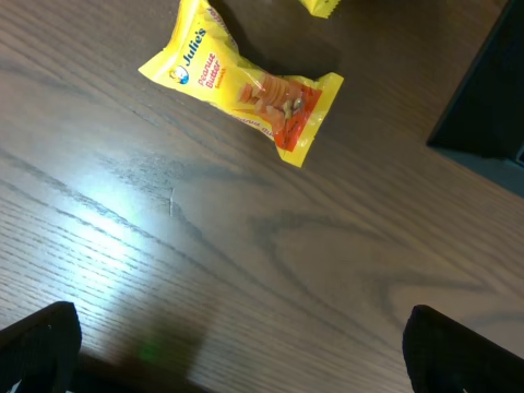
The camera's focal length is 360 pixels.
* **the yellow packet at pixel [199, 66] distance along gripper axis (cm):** 16
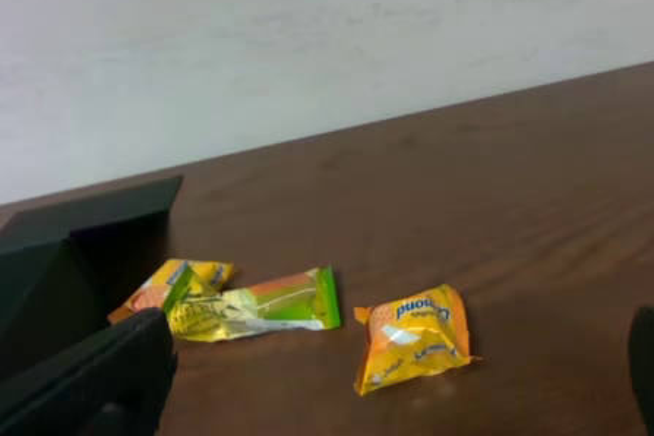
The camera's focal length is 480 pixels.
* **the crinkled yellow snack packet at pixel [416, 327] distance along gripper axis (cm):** 13
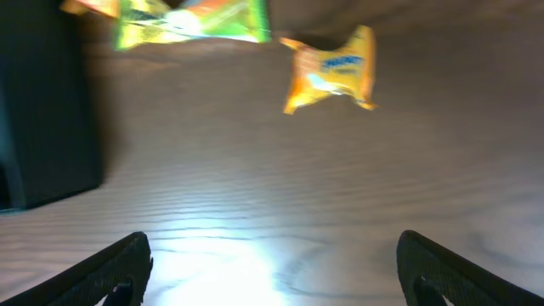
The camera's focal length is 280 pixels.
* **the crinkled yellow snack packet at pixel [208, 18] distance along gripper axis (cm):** 17
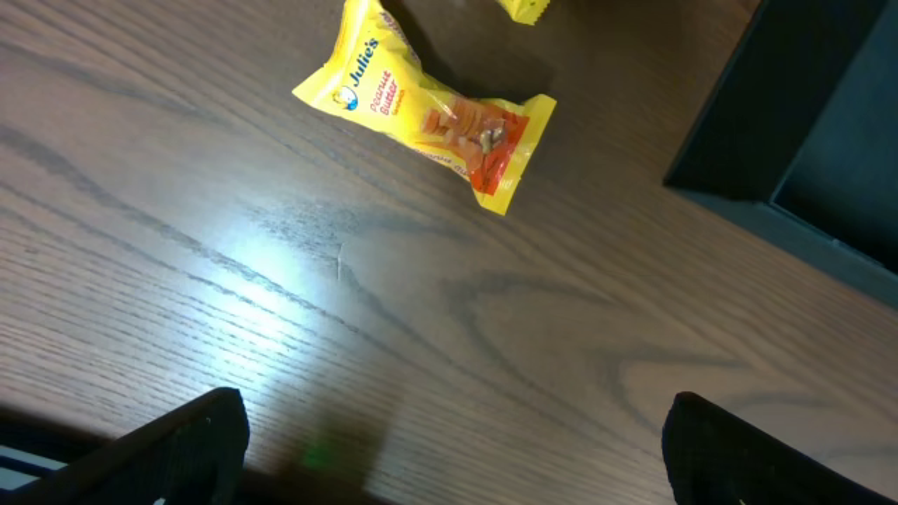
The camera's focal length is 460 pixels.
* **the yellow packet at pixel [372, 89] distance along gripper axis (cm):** 16
